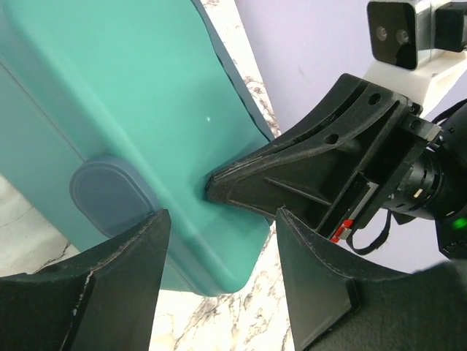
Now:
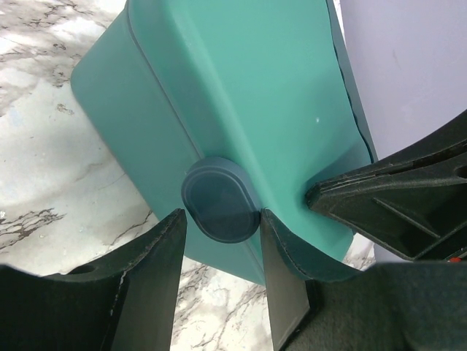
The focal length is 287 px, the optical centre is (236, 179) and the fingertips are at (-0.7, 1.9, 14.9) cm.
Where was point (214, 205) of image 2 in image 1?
[105, 201]
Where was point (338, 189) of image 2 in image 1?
[230, 174]
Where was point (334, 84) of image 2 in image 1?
[223, 88]
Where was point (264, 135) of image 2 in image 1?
[147, 133]
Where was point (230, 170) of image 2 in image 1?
[115, 164]
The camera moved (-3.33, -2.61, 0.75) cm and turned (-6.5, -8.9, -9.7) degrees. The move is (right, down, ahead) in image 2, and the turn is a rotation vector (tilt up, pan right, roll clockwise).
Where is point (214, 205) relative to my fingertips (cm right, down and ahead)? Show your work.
Same point in image 1: (105, 201)
Lens distortion: small
Corrected for the turn = (105, 201) rotated by (6.5, 8.9, 9.7) degrees = (156, 151)
Parallax in x = 156 - 214 = -58 px
Pixels from centre = 156 - 236 = -80 px
Depth = (focal length × move right - pixels from centre × move ahead) / parallax = (287 × (-3.33) - (-80) × 0.75) / (-58) = (-955.71 - (-60)) / (-58) = -895.71 / (-58) = 15.4 cm
Right of the camera = (x - centre x) × depth / focal length = (214 - 236) × 15.4 / 287 = -1.2 cm
Down from the camera = (y - centre y) × depth / focal length = (205 - 179) × 15.4 / 287 = 1.4 cm
From the fingertips = (right, down, depth) - fingertips = (-1.2, 1.4, 15.4) - (-0.7, 1.9, 14.9) = (-0.5, -0.5, 0.5) cm
Would closing now pinch that exact spot? maybe
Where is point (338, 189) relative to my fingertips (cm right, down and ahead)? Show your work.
Same point in image 1: (230, 174)
Lens distortion: small
Corrected for the turn = (230, 174) rotated by (6.5, 8.9, 9.7) degrees = (279, 144)
Parallax in x = 279 - 338 = -59 px
Pixels from centre = 279 - 236 = 43 px
Depth = (focal length × move right - pixels from centre × move ahead) / parallax = (287 × (-3.33) - 43 × 0.75) / (-59) = (-955.71 - 32.25) / (-59) = -987.96 / (-59) = 16.7 cm
Right of the camera = (x - centre x) × depth / focal length = (338 - 236) × 16.7 / 287 = 5.9 cm
Down from the camera = (y - centre y) × depth / focal length = (189 - 179) × 16.7 / 287 = 0.6 cm
From the fingertips = (right, down, depth) - fingertips = (5.9, 0.6, 16.7) - (-0.7, 1.9, 14.9) = (6.6, -1.3, 1.8) cm
Would closing now pinch that exact spot? no
